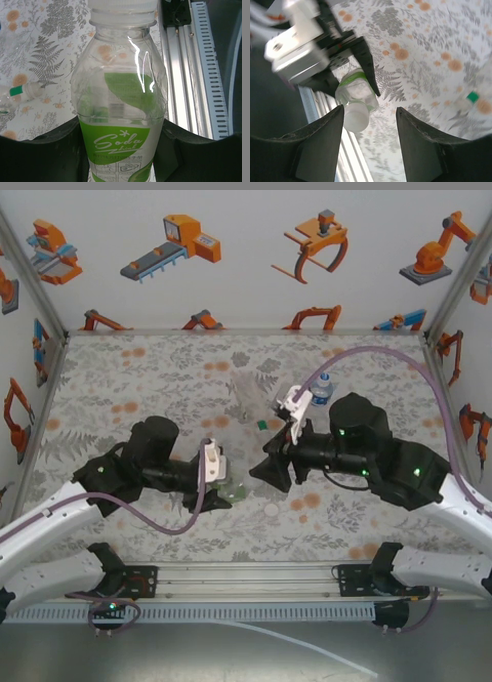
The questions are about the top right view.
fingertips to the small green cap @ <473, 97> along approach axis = 6.2 inches
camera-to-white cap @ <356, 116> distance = 6.6 inches
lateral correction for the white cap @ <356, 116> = left
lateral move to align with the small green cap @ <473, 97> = 10.6 inches to the right
